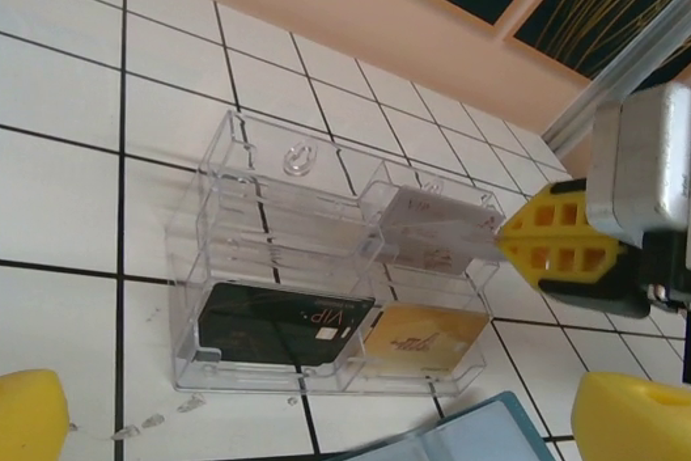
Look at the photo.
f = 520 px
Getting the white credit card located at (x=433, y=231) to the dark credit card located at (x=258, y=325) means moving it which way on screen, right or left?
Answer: left
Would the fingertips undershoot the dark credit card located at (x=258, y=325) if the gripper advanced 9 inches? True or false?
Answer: false
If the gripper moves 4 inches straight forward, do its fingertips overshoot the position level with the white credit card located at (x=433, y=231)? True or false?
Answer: false
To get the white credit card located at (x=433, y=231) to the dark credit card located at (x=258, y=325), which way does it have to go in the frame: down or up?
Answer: down
